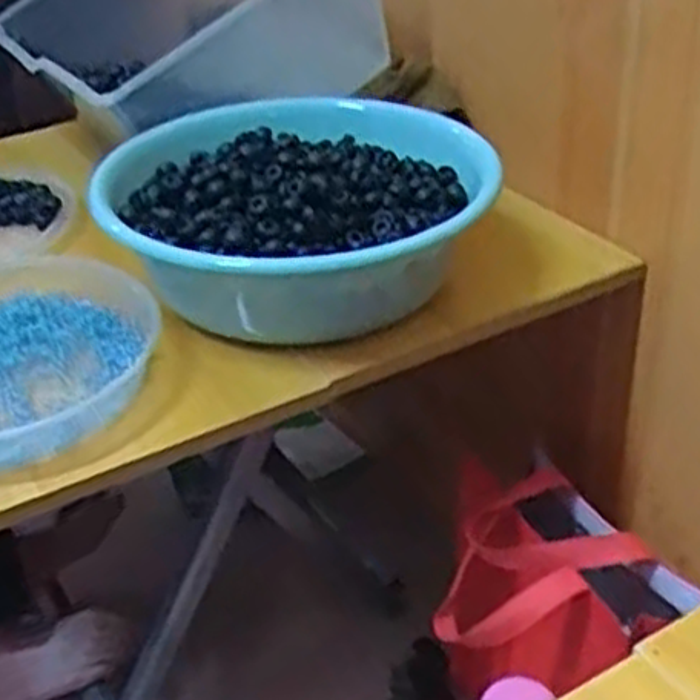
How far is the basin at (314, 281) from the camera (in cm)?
81.0
